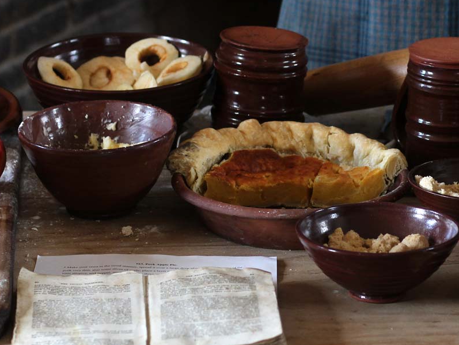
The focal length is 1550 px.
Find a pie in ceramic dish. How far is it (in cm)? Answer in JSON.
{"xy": [286, 164], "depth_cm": 151.6}
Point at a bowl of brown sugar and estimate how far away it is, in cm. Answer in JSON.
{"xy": [378, 246], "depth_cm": 135.8}
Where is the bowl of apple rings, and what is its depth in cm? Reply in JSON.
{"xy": [121, 71], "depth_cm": 169.0}
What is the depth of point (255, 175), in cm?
149.3
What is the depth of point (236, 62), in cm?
162.2
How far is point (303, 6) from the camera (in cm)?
214.5
